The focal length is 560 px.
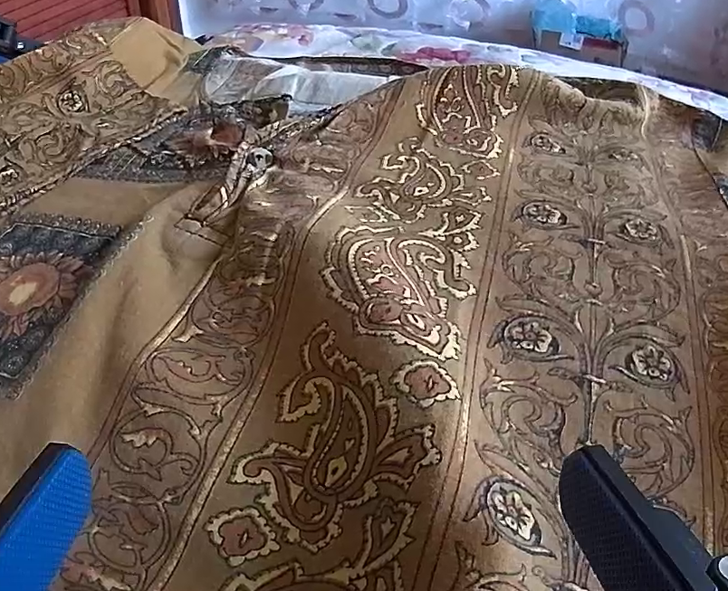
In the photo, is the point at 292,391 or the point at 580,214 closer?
the point at 292,391

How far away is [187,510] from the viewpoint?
142 millimetres

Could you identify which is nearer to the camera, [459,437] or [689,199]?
[459,437]

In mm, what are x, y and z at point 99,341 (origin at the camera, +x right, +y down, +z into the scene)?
(-94, 17, 184)

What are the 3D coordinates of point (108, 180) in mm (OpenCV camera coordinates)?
(-139, -63, 279)

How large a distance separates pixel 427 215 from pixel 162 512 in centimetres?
16.4

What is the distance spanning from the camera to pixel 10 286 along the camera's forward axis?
0.697 feet

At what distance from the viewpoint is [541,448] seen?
0.16 meters

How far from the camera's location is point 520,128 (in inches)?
11.62

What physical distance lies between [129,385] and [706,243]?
0.803 ft

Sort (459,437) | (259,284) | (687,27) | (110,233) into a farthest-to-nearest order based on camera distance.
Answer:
(687,27) → (110,233) → (259,284) → (459,437)

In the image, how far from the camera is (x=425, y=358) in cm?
16.4

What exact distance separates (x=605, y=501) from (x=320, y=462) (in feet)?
0.29

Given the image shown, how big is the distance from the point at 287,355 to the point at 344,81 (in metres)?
0.24

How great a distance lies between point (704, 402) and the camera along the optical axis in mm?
164

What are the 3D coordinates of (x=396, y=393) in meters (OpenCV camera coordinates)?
(0.009, 0.027, 0.156)

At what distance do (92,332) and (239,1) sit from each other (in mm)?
2207

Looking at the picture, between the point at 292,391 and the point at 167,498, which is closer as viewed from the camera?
the point at 167,498

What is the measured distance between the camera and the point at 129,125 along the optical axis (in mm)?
326

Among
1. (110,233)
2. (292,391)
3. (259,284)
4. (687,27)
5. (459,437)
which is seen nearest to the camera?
(459,437)

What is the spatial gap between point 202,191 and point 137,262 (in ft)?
0.18

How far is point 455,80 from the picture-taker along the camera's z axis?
30.2 cm

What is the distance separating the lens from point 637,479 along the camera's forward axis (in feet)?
0.48
